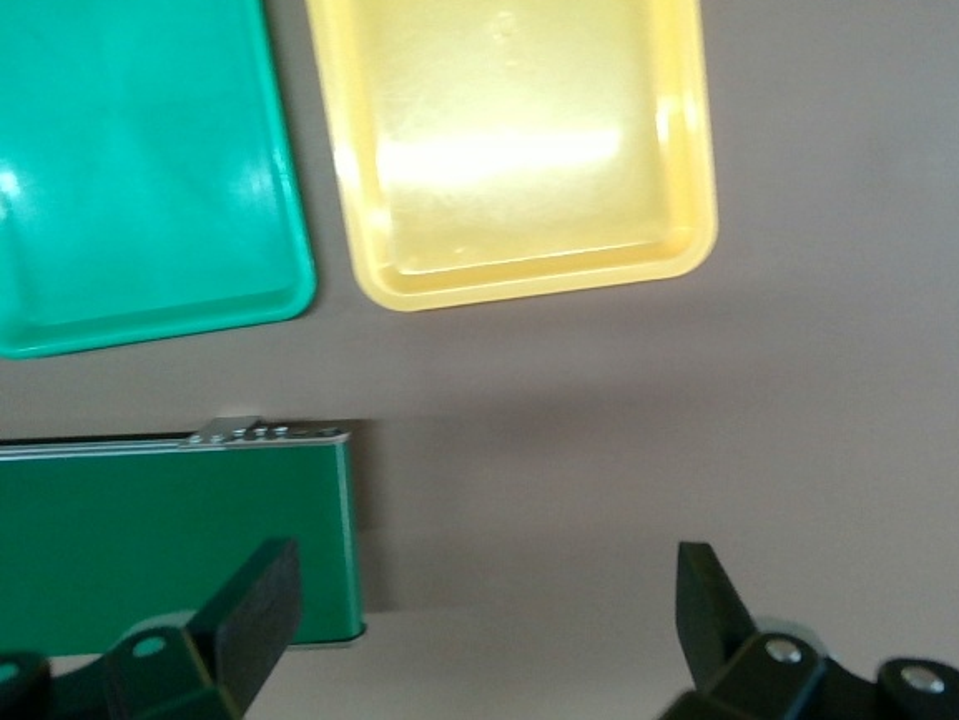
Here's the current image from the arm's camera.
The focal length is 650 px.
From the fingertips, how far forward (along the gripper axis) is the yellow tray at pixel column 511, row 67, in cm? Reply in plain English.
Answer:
In the pointing direction, the distance still to close between the jaws and the yellow tray at pixel column 511, row 67 is 33.1 centimetres.
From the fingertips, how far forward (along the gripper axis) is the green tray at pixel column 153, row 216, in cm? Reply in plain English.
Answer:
In the pointing direction, the distance still to close between the jaws and the green tray at pixel column 153, row 216 is 33.2 centimetres.
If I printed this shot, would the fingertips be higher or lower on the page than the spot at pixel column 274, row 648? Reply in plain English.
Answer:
In the shot, the fingertips appear higher than the spot at pixel column 274, row 648.
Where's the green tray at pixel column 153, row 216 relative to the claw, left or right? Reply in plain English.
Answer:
To grasp the green tray at pixel column 153, row 216, the jaws have to slide left.
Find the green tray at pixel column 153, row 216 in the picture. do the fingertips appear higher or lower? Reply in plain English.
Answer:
In the picture, the fingertips appear lower than the green tray at pixel column 153, row 216.
